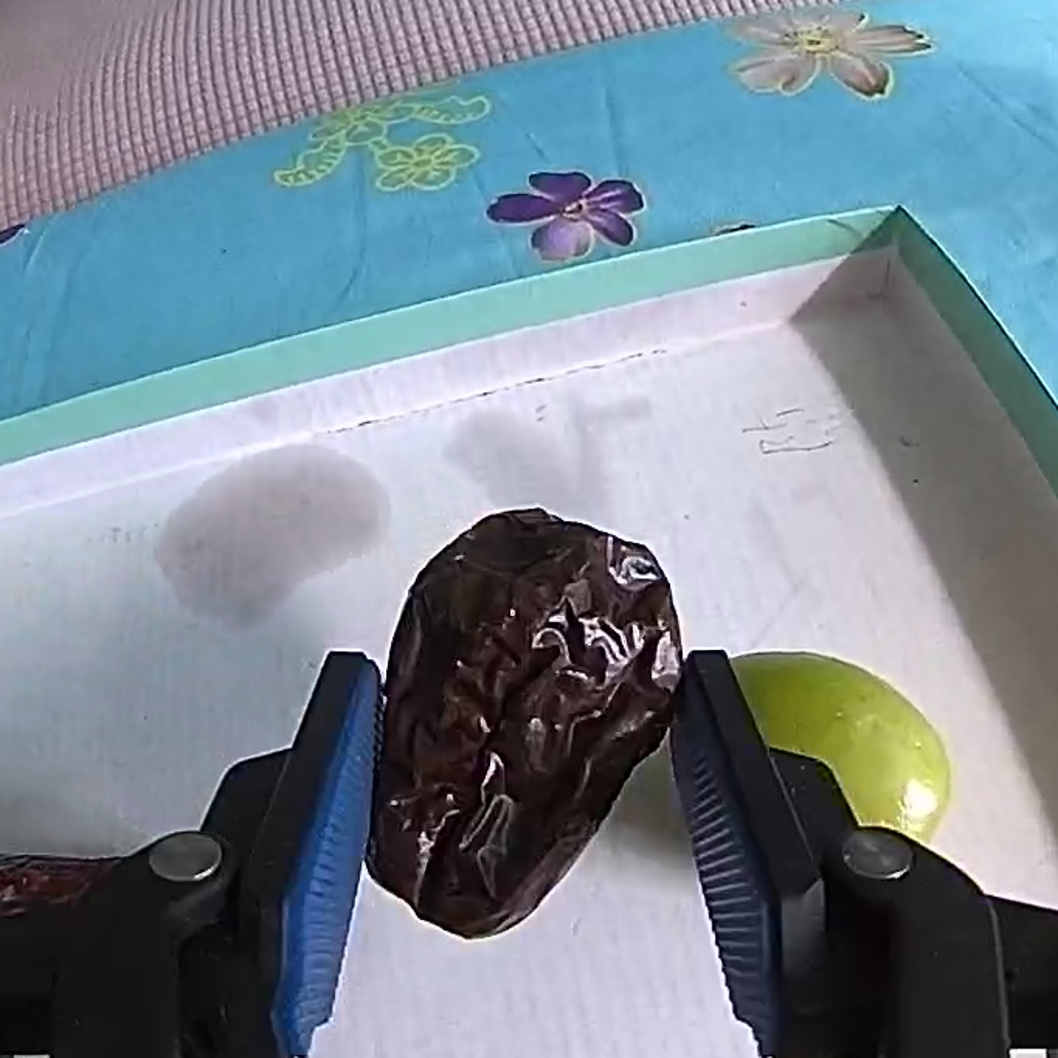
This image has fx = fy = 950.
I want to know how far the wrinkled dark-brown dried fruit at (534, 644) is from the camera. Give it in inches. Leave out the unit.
4.3
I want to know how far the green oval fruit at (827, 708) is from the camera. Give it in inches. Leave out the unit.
5.5
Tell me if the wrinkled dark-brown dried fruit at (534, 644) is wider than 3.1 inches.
No
